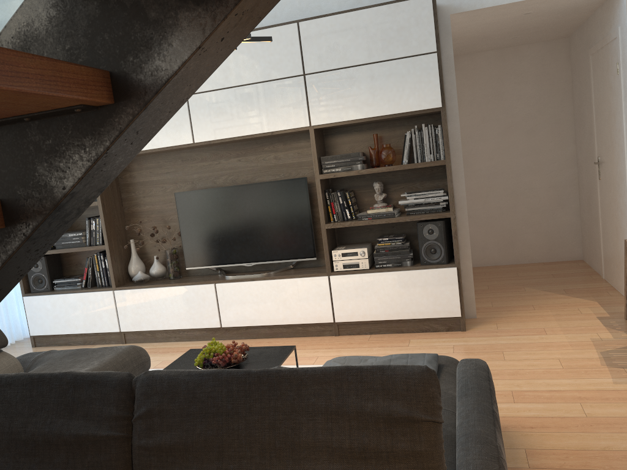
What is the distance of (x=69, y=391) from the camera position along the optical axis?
1201 millimetres

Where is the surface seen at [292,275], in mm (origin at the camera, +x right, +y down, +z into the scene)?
(-167, 332, 4433)

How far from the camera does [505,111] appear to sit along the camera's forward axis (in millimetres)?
5995

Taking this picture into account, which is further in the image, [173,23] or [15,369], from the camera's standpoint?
[15,369]

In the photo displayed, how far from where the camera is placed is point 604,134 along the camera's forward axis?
4704 mm

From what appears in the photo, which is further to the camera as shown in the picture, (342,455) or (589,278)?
(589,278)

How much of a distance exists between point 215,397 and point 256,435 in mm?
115

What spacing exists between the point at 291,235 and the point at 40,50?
3725 millimetres

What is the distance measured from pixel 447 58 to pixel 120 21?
376 centimetres

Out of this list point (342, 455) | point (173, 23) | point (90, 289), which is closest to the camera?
point (173, 23)

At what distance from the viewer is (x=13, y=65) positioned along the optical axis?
2.16 feet

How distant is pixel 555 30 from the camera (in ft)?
17.4

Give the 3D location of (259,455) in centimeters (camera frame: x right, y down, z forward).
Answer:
(-10, 43, 105)

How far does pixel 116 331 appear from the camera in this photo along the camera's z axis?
4.93 m

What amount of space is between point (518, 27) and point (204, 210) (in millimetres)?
3275

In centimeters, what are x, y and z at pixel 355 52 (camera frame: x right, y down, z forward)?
(31, -135, 402)

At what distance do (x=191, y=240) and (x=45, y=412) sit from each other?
3660 millimetres

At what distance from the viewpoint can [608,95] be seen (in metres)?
4.45

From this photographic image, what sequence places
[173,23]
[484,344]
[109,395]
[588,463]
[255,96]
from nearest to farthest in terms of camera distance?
1. [173,23]
2. [109,395]
3. [588,463]
4. [484,344]
5. [255,96]

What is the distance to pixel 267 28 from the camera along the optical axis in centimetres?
418

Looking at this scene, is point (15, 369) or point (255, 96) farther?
point (255, 96)

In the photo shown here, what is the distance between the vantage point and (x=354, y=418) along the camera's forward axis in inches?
39.9

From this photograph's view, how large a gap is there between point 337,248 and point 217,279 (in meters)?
1.07
